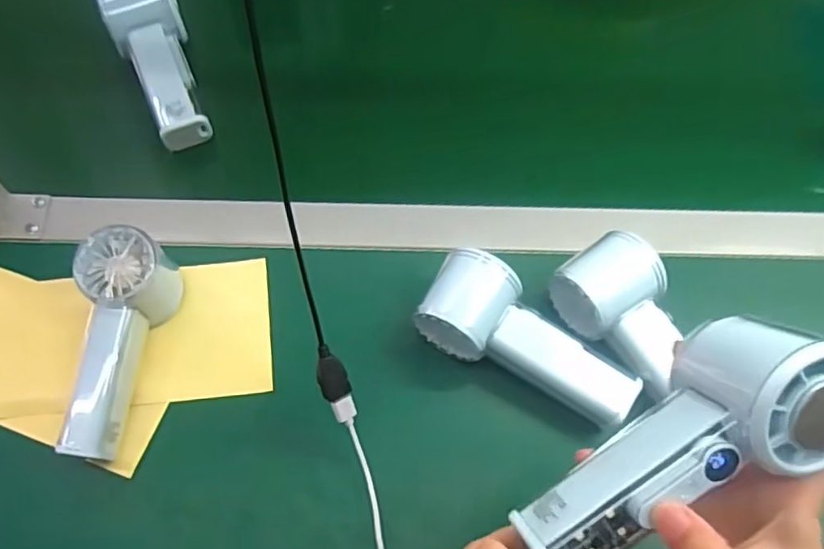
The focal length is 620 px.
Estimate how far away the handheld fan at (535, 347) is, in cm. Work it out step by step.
Opposite edges: (432, 282), (637, 402)
True span: about 15.7 cm
Span in the image = sqrt((637 - 432)^2 + (402 - 282)^2) = 238 px
Distance = focal length * true span / span in the image = 620 * 15.7 / 238 = 40.9 cm
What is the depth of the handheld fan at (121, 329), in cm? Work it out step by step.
Opposite edges: (130, 225), (107, 465)
True span: about 16.4 cm
Span in the image = sqrt((130 - 107)^2 + (465 - 225)^2) = 241 px
Distance = focal length * true span / span in the image = 620 * 16.4 / 241 = 42.2 cm
